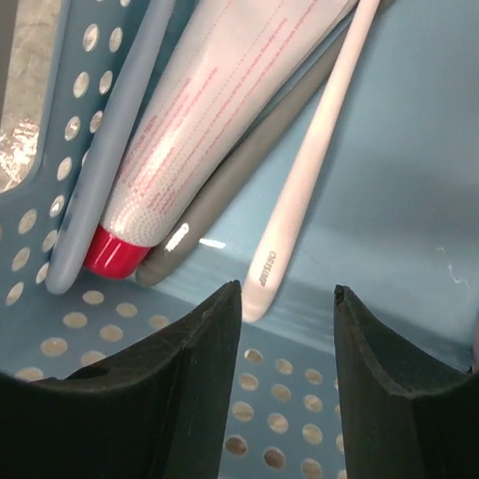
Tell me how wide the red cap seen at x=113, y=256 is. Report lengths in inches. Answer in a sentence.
For the red cap seen at x=113, y=256, the width is 0.7 inches.
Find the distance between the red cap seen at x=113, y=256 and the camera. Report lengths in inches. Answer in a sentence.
The z-distance from the camera to the red cap seen at x=113, y=256 is 6.6 inches.
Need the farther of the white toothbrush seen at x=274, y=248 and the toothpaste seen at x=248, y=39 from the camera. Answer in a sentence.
From the camera's viewpoint, the farther of the white toothbrush seen at x=274, y=248 and the toothpaste seen at x=248, y=39 is the white toothbrush.
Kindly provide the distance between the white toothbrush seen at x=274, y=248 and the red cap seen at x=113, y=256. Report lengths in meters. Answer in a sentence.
The actual distance between the white toothbrush seen at x=274, y=248 and the red cap seen at x=113, y=256 is close to 0.066 meters.
